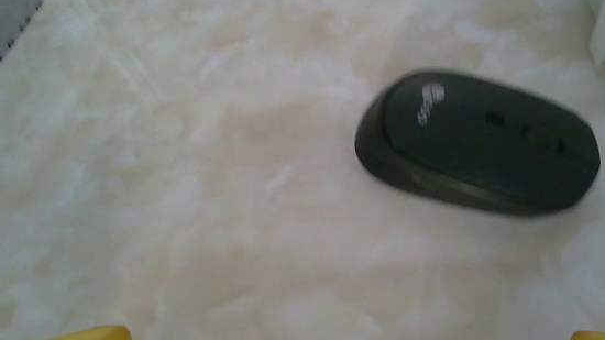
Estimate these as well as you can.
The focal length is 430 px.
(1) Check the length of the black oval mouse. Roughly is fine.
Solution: 0.09 m
